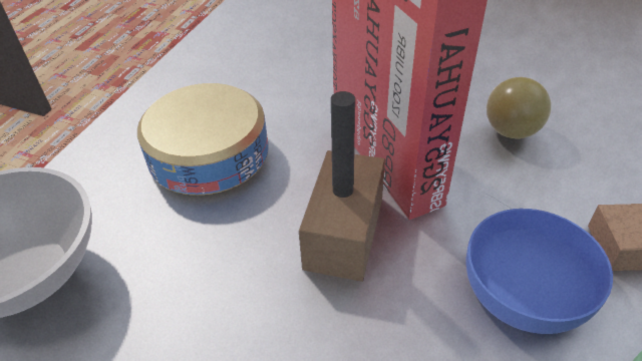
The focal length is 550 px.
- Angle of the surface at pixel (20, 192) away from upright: 26 degrees
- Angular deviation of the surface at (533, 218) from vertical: 4 degrees
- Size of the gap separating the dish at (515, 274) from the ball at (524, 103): 7.3 cm
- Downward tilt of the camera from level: 45 degrees
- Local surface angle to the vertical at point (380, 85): 0 degrees
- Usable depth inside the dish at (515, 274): 1.6 cm
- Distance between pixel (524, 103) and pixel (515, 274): 12.0 cm
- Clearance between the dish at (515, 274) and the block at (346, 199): 5.4 cm
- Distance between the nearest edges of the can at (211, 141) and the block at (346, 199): 4.9 cm
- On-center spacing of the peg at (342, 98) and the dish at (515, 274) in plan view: 11.1 cm
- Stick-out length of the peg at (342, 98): 6.4 cm
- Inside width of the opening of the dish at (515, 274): 7.1 cm
